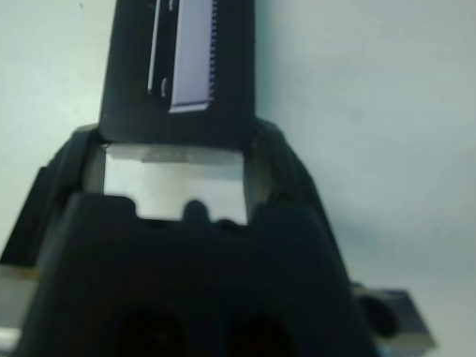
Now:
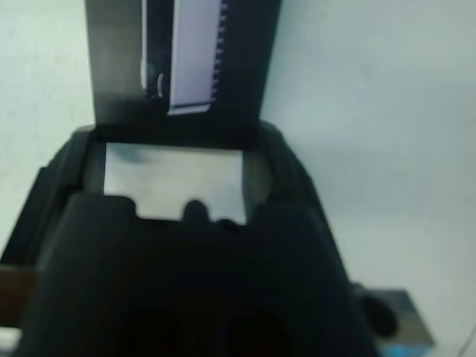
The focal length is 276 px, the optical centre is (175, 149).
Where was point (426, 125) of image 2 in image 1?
[435, 143]
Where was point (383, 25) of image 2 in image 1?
[375, 62]
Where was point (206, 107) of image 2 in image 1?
moved
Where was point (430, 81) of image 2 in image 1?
[431, 104]
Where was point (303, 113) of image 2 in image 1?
[312, 138]
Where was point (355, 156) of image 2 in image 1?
[368, 174]
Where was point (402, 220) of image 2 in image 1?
[429, 237]
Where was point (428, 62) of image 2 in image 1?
[425, 88]
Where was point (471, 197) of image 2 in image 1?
out of view
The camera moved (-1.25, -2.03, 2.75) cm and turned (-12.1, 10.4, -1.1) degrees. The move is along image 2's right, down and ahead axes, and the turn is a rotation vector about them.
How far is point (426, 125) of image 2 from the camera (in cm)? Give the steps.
Same point in image 1: (435, 143)
Lens distortion: too large to triangulate
Depth by eye ~ 12.7 cm
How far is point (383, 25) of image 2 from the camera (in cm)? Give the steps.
Same point in image 1: (375, 62)
Lens distortion: small
Corrected for the turn = (375, 62) rotated by (12.1, -10.4, 1.1) degrees = (322, 10)
Parallax in x = 322 - 383 = -61 px
Pixels from centre = 322 - 175 = 147 px
Depth = (focal length * move right - pixels from centre * move ahead) / parallax = (276 * (-1.25) - 147 * 2.75) / (-61) = (-345 - 404.25) / (-61) = -749.25 / (-61) = 12.3 cm
